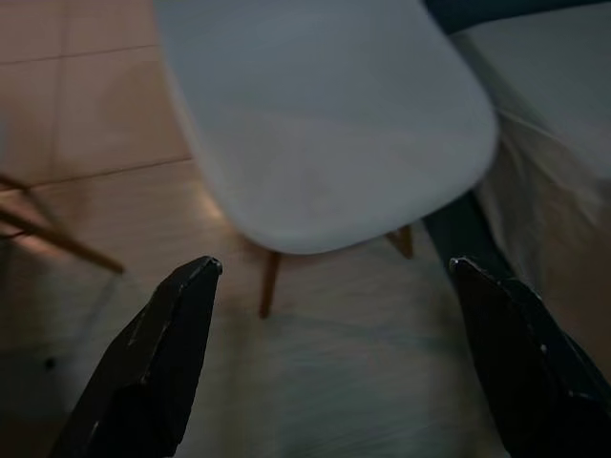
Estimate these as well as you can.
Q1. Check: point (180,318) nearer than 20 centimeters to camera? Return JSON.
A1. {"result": true}

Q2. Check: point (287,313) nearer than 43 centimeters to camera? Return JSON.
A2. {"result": false}

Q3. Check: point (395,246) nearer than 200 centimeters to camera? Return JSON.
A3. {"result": true}

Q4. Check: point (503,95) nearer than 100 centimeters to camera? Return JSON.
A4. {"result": true}

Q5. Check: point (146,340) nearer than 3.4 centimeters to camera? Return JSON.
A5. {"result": false}

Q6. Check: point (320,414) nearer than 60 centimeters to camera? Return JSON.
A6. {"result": false}

